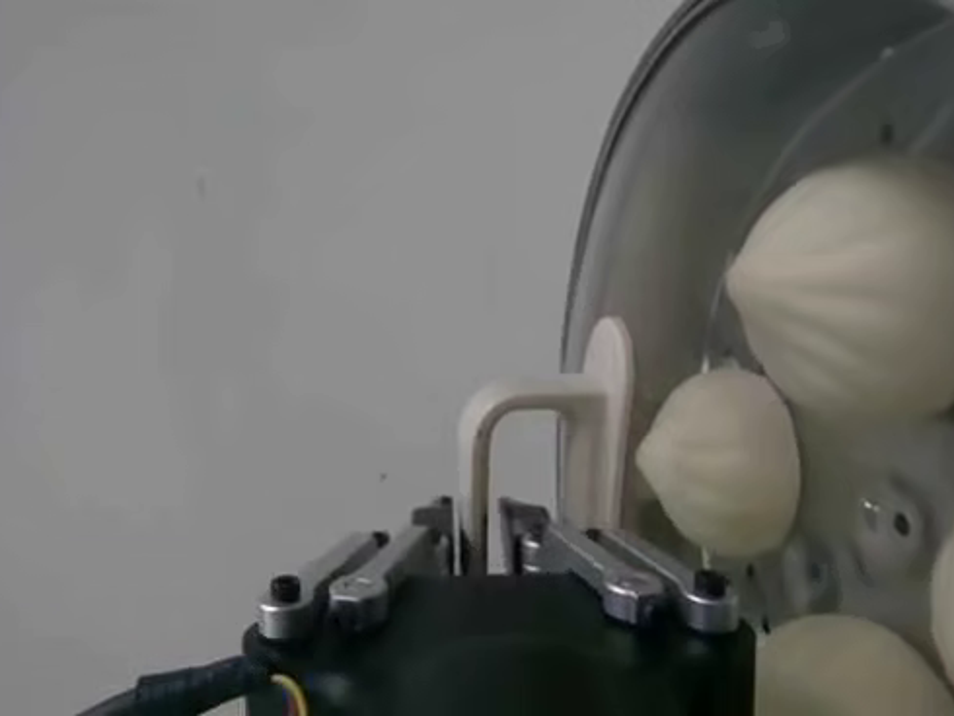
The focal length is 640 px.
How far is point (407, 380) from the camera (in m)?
0.50
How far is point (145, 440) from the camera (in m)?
0.50
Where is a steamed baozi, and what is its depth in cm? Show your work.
Pixel: (869, 275)
Endpoints: (868, 160), (868, 417)
Apparent size = 417 - 160 = 257 px
Actual size ≈ 7.0 cm
Depth = focal length * actual size / apparent size = 640 * 7.0 / 257 = 17.4 cm
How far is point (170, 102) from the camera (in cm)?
47.3
